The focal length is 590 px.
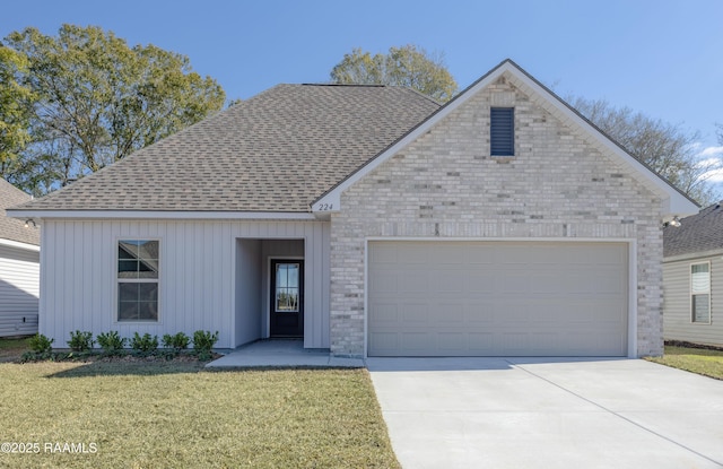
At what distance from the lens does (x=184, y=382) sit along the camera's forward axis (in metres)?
8.83

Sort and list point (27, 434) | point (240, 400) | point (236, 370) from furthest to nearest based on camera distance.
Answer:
1. point (236, 370)
2. point (240, 400)
3. point (27, 434)

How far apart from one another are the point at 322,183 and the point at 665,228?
623 inches

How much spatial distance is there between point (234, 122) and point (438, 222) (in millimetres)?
6920

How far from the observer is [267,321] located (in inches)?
614

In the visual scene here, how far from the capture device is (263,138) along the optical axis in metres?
14.8

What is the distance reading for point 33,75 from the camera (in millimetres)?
29484

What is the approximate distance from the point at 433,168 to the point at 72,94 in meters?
25.8

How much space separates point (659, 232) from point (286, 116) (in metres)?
9.47

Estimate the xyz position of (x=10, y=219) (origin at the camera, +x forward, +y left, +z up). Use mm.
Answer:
(19047, 11298, 473)

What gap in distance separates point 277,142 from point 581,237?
24.5 ft

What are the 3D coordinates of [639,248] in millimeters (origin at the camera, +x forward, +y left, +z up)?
(11336, -5338, -260)

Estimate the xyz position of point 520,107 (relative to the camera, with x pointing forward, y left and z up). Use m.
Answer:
(11.30, -3.03, 2.42)

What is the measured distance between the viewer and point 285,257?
15.5 m

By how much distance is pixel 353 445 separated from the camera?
561cm

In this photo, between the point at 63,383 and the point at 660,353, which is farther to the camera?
the point at 660,353

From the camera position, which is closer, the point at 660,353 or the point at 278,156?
the point at 660,353

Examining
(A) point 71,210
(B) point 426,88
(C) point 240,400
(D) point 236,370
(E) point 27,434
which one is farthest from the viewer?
(B) point 426,88

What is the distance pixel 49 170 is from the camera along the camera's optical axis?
1276 inches

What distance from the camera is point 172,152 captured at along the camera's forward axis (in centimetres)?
1415

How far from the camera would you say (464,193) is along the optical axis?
11273 millimetres

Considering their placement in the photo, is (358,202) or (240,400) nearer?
(240,400)

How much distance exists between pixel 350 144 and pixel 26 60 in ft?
67.7
